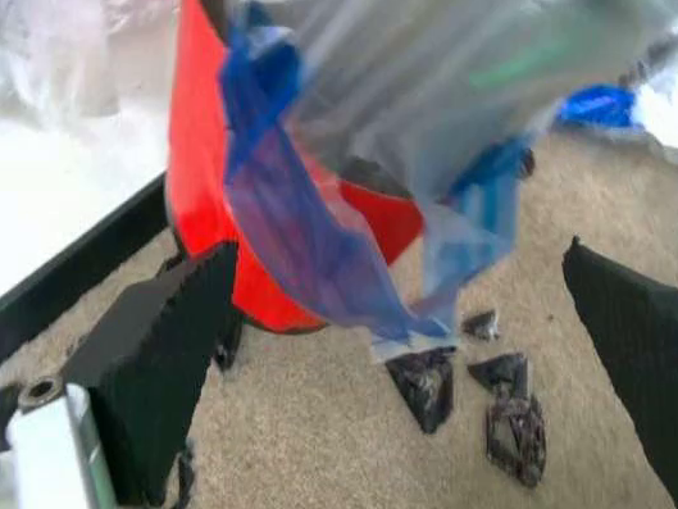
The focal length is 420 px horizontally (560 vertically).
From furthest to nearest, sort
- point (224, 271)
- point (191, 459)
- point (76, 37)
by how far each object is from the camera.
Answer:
point (191, 459) → point (76, 37) → point (224, 271)

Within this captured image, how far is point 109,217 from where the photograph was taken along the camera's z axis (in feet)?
1.484

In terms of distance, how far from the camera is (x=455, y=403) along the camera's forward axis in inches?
15.88

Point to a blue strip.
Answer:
(283, 214)

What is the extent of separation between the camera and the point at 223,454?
14.98 inches

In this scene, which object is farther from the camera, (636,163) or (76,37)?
(636,163)

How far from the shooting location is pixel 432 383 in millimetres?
408

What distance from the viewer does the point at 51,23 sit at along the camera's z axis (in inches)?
10.77

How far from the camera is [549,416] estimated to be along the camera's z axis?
1.310 ft

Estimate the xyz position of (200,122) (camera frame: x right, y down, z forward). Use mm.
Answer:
(-70, -51, 218)

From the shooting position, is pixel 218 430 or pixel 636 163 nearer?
pixel 218 430

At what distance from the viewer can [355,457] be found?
0.378m

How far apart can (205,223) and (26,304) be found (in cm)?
27.7

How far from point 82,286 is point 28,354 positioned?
0.066 m

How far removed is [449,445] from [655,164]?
467mm

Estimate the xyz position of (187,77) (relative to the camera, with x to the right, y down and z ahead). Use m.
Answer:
(-0.076, -0.067, 0.216)

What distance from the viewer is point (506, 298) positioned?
46.7 centimetres

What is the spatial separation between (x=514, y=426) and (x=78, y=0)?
42.5 centimetres
